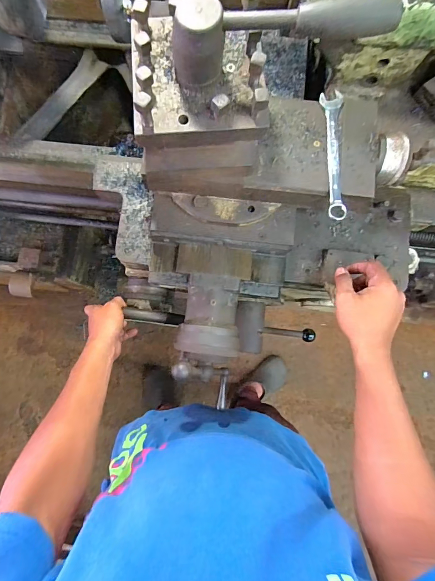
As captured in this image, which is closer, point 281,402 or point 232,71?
point 232,71

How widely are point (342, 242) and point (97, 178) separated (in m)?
0.429

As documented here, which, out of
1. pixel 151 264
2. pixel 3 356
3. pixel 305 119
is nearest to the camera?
pixel 305 119

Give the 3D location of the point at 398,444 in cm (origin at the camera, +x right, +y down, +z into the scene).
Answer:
(20.7, 17.8, 43.4)

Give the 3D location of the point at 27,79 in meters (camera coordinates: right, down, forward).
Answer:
(-0.466, -0.516, 0.779)

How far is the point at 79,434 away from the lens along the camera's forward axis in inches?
17.82

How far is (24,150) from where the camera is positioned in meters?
0.626

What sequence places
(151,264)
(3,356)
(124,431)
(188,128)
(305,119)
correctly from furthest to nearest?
(3,356)
(124,431)
(151,264)
(305,119)
(188,128)

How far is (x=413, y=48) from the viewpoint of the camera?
48.1 cm

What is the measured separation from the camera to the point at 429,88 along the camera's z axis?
0.566 m

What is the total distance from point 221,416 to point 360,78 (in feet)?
2.036

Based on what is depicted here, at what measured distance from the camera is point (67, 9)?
650mm

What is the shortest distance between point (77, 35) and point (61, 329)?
107.4cm

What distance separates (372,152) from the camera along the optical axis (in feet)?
1.579

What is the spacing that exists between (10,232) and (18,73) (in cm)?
45.6

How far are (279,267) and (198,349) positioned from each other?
0.616ft

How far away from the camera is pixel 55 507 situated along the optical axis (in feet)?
1.270

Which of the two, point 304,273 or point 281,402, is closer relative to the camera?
point 304,273

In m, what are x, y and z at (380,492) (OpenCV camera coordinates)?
(0.185, 0.232, 0.432)

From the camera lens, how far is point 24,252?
3.142ft

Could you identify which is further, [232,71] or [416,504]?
[416,504]

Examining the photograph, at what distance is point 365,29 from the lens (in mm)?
295

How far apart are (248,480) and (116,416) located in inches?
49.47
